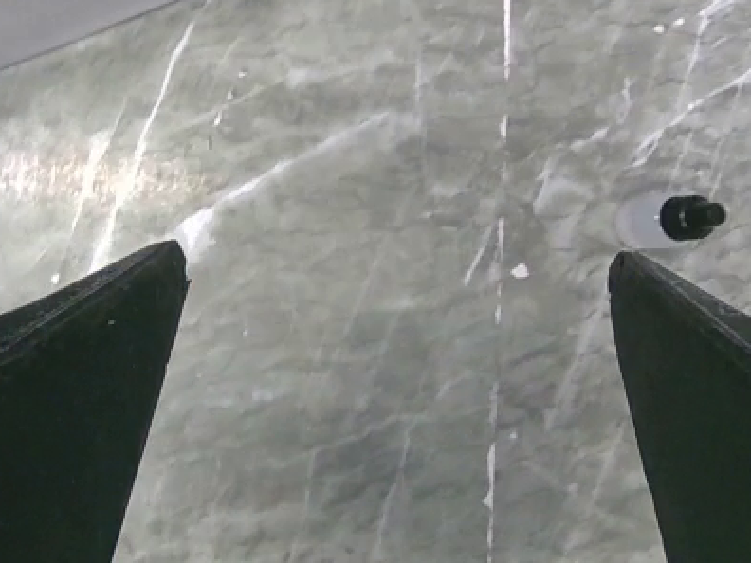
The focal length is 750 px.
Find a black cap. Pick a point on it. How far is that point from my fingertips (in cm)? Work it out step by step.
Where the fingertips would meet: at (394, 265), depth ≈ 14.9 cm
Black cap: at (689, 218), depth ≈ 25.6 cm
Forward = object depth − fingertip depth = 25.6 − 14.9 = 10.7 cm
Right of the fingertips ≈ 9.8 cm
Down from the fingertips ≈ -0.3 cm
Total distance = √(forward² + right² + down²) = √(10.7² + 9.8² + (-0.3)²) = 14.5 cm
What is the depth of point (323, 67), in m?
0.277
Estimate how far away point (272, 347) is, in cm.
26.0
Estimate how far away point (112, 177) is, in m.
0.254
